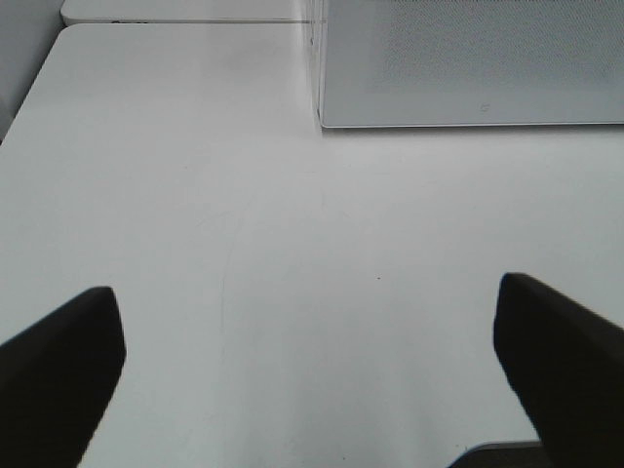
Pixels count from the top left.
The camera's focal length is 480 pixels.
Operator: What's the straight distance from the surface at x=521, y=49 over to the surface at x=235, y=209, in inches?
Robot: 12.5 inches
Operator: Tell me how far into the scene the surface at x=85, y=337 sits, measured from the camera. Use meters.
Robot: The camera is 0.102 meters from the surface at x=85, y=337.
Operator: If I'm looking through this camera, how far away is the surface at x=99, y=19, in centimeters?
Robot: 69.0 centimeters from the camera.
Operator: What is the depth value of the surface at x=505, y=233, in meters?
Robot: That's 0.451 meters.
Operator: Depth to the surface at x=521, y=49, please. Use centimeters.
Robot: 47.2 centimeters from the camera.
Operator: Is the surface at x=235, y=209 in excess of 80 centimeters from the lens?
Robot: no
